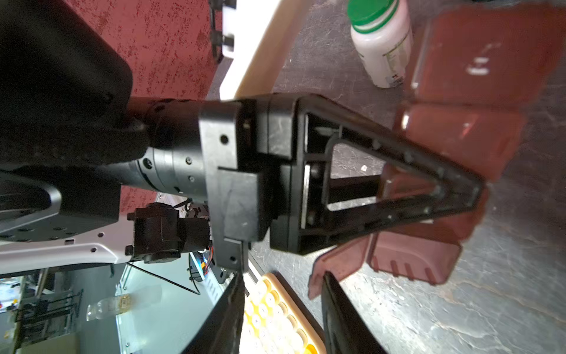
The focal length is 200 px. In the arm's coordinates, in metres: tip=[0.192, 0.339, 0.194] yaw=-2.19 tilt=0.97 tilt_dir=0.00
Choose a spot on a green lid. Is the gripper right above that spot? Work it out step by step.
Green lid: pixel (368, 12)
Going straight down, the gripper lands at: (379, 253)
Offset right in the image ≈ 0.046 m, ignoring height (the point only appears left of the landing spot because of the viewpoint)
Offset up in the image ≈ 0.185 m
Image right, in the arm's axes = (cos(yaw), sin(yaw)) = (cos(-2.19), sin(-2.19)) = (-0.580, -0.814)
Image up, in the arm's axes = (-sin(yaw), cos(yaw)) = (0.814, -0.580)
Move = offset right · image right + offset up · image up = 0.046 · (-0.580, -0.814) + 0.185 · (0.814, -0.580) = (0.124, -0.145) m
Target = tip + move = (0.192, 0.339) + (0.124, -0.145) = (0.316, 0.194) m
Length of the move = √(0.124² + (-0.145)²) = 0.191 m
Lined up (within 0.02 m)? 0.191 ≥ 0.02, so no
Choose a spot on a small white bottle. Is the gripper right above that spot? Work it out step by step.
Small white bottle: pixel (380, 31)
Going straight down, the gripper lands at: (379, 253)
Offset right in the image ≈ 0.049 m
Offset up in the image ≈ 0.177 m
Image right, in the arm's axes = (cos(yaw), sin(yaw)) = (cos(-2.19), sin(-2.19)) = (-0.580, -0.814)
Image up, in the arm's axes = (-sin(yaw), cos(yaw)) = (0.814, -0.580)
Move = offset right · image right + offset up · image up = 0.049 · (-0.580, -0.814) + 0.177 · (0.814, -0.580) = (0.116, -0.143) m
Target = tip + move = (0.192, 0.339) + (0.116, -0.143) = (0.308, 0.196) m
Length of the move = √(0.116² + (-0.143)²) = 0.184 m
Lined up (within 0.02 m)? 0.184 ≥ 0.02, so no
